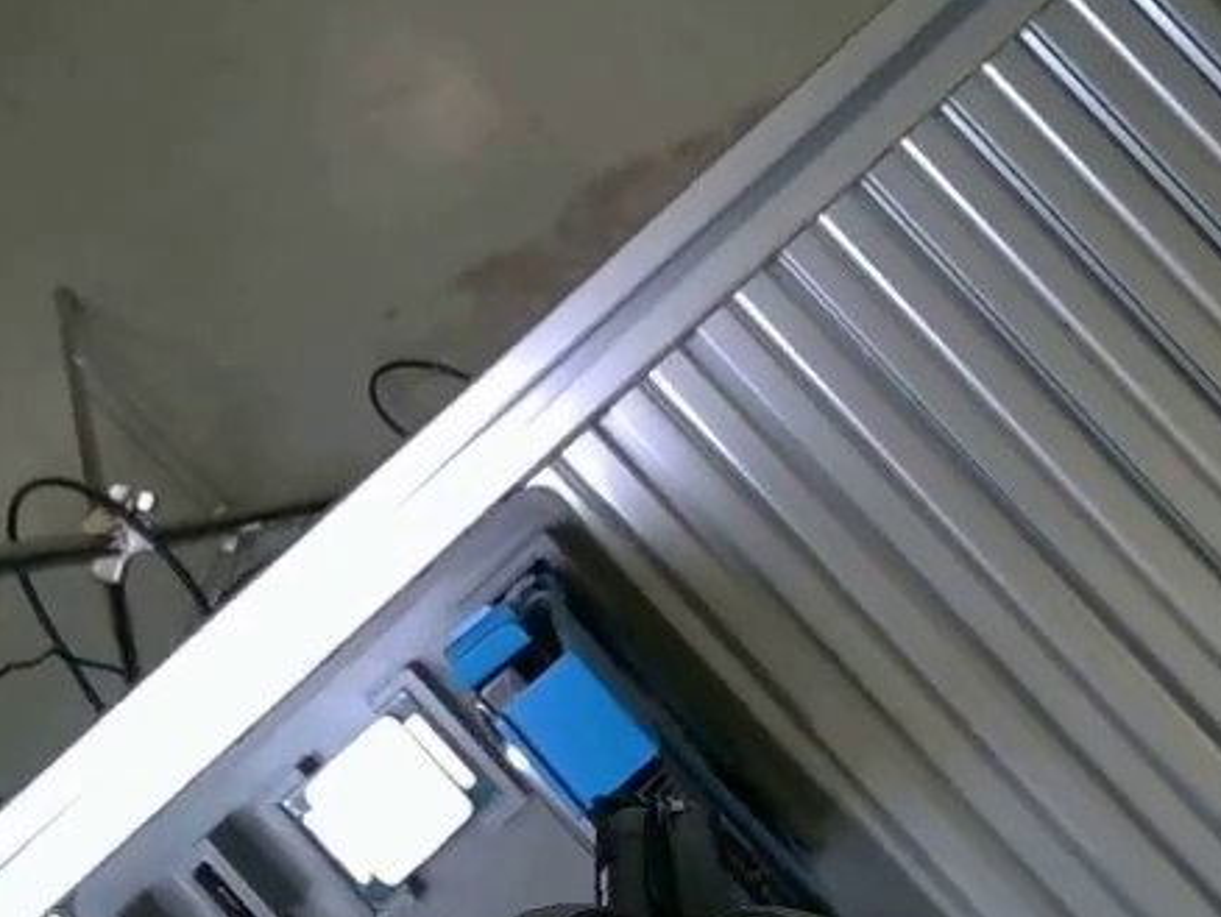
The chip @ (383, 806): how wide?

I'd put it at 4.9 cm.

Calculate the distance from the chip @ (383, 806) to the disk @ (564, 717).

My estimate is 15.8 cm.

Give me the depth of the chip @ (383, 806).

Depth: 34.1 cm.

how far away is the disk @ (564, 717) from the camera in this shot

It's roughly 20.8 cm from the lens.

